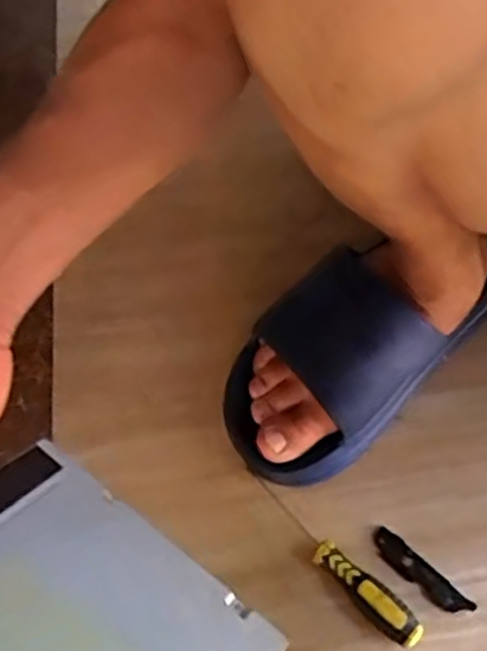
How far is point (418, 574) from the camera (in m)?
0.487
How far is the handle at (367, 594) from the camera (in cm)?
47.4
